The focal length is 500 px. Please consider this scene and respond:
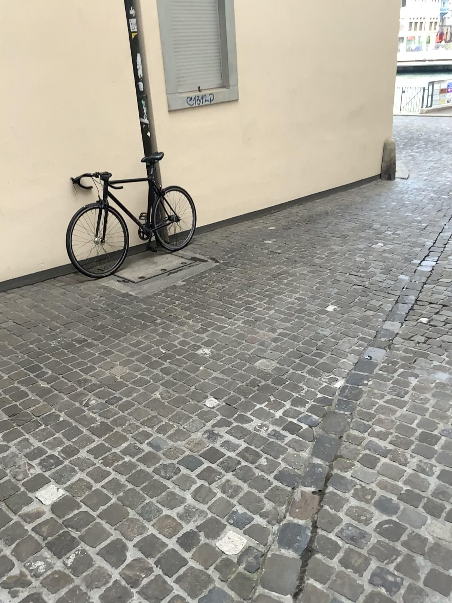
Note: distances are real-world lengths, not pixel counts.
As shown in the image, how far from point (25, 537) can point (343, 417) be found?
1.52 metres

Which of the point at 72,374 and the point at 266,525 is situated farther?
the point at 72,374

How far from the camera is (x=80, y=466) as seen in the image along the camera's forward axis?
87.3 inches

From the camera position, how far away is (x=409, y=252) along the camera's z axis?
500 centimetres

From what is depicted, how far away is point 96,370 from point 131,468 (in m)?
0.95

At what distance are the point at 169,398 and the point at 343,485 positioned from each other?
1.06 metres

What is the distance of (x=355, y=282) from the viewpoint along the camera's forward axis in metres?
4.30

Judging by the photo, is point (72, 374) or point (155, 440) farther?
point (72, 374)

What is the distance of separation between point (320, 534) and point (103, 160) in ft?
12.8

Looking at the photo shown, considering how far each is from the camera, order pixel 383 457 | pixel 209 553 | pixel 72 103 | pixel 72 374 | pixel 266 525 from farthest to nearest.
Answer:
pixel 72 103 > pixel 72 374 > pixel 383 457 > pixel 266 525 > pixel 209 553

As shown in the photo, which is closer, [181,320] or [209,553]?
[209,553]

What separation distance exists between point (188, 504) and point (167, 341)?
4.91 ft

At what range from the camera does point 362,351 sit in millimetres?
3199

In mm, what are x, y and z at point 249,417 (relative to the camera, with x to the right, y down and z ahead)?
(126, 623, 2562)

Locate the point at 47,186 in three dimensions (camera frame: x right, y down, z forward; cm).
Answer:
(-154, -94, 435)

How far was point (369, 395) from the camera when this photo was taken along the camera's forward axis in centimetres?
270

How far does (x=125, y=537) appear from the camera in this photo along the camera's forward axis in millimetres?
1854

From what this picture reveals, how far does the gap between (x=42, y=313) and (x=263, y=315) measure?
1689 millimetres

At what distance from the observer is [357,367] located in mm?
3004

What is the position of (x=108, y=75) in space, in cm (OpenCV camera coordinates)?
(-106, -200, 457)

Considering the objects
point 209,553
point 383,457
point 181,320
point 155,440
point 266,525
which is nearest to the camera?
point 209,553

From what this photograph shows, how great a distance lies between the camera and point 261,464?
2.22 meters

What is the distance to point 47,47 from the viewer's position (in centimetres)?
407
